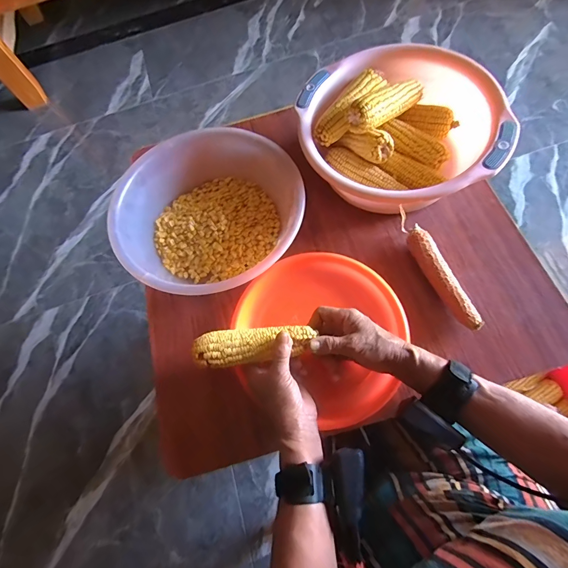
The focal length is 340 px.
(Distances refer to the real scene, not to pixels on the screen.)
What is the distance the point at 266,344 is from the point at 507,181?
45.18 inches

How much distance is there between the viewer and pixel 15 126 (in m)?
1.304

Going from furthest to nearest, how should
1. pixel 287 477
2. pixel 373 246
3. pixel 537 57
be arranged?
pixel 537 57 > pixel 373 246 > pixel 287 477

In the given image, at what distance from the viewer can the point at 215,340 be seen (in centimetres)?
42.0

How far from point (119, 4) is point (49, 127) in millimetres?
716

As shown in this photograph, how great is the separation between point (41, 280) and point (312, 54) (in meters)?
1.355

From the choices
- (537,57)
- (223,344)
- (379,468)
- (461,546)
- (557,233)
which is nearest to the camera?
(461,546)

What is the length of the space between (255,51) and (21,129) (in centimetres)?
98.1

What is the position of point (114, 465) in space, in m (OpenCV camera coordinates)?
(-0.417, 0.445, 0.832)

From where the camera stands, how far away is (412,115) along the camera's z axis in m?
0.552

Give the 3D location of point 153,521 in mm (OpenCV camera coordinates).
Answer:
(-304, 553, 786)

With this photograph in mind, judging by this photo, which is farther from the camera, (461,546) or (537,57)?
(537,57)

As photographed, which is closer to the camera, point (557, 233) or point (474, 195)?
point (474, 195)

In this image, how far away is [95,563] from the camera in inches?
29.68

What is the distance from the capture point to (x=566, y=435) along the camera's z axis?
0.333 meters

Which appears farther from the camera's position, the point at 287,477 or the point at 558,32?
the point at 558,32

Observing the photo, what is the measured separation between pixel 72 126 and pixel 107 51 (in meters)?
0.419

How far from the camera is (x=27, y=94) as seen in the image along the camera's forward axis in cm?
131.7

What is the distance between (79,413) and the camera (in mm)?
887

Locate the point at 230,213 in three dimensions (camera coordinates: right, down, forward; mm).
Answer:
(-87, -115, 549)

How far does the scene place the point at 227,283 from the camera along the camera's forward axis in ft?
1.464

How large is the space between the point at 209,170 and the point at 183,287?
0.259 meters

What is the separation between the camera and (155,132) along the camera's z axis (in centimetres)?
129.4
